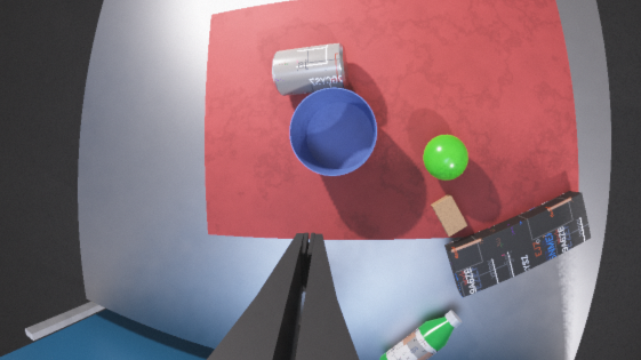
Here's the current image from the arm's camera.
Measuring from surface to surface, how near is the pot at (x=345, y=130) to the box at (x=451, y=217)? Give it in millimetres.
126

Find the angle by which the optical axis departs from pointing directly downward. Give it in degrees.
12

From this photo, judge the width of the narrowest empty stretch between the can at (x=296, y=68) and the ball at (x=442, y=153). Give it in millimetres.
152

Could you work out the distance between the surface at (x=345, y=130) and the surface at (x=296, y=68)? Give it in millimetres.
130

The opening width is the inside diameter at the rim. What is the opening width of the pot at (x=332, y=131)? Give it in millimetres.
123

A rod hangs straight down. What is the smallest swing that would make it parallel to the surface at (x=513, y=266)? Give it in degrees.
90

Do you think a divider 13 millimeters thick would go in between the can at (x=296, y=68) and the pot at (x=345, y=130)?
no

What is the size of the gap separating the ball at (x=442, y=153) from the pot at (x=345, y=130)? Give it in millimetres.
75

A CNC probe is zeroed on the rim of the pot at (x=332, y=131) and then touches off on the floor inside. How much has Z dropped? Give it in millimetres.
71

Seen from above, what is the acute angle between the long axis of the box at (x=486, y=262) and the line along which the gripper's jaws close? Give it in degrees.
20

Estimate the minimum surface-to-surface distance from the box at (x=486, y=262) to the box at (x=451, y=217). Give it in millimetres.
16

